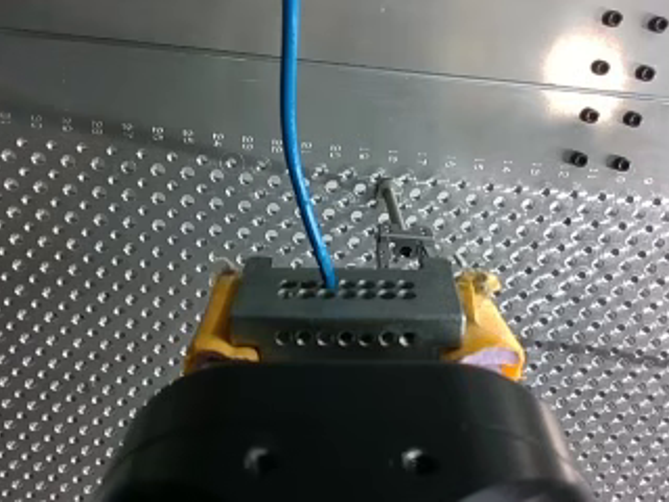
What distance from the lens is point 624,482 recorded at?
1.735 ft

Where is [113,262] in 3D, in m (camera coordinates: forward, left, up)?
(0.458, 0.160, -0.008)

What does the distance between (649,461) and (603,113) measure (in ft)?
0.981

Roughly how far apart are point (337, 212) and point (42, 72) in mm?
213

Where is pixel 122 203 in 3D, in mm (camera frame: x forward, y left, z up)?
(442, 149, 33)

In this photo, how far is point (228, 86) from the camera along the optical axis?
0.414 meters

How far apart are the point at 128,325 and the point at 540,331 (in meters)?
0.314

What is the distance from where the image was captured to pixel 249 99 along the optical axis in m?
0.417

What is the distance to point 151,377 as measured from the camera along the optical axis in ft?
1.615

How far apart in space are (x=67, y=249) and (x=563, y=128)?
358 millimetres

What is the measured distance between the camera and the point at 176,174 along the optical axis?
43.5 centimetres

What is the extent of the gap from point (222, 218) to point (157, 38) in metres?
0.124

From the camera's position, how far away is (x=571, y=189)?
17.31 inches

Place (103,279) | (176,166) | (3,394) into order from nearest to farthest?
(176,166) → (103,279) → (3,394)

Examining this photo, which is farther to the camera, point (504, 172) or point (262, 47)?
point (504, 172)

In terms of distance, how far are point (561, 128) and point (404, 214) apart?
12.0cm

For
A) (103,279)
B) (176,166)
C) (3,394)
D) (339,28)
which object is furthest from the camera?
(3,394)

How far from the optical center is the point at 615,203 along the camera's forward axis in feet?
1.454

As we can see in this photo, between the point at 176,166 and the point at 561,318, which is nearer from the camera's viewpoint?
the point at 176,166

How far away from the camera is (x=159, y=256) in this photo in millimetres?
457

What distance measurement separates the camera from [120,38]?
15.90 inches

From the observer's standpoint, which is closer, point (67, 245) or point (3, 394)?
point (67, 245)

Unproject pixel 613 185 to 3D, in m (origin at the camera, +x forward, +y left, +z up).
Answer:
(0.438, -0.196, 0.046)
